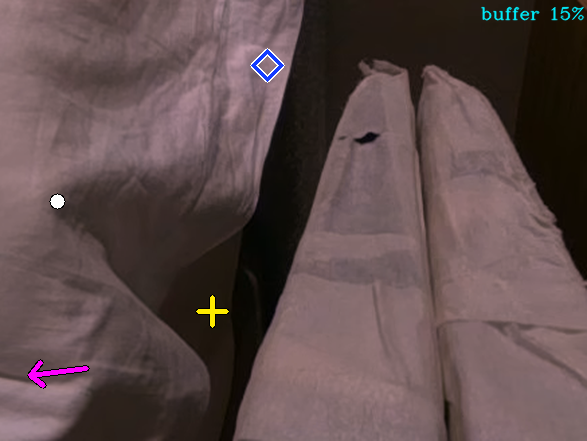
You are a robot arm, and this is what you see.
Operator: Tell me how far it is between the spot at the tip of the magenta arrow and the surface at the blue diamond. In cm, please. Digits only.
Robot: 20.3
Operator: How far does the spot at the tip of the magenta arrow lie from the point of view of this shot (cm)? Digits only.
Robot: 28.7
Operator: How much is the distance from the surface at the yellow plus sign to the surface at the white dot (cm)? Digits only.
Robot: 22.6
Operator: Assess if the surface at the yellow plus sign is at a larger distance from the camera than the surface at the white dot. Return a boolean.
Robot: true
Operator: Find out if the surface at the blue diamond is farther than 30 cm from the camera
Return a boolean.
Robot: true
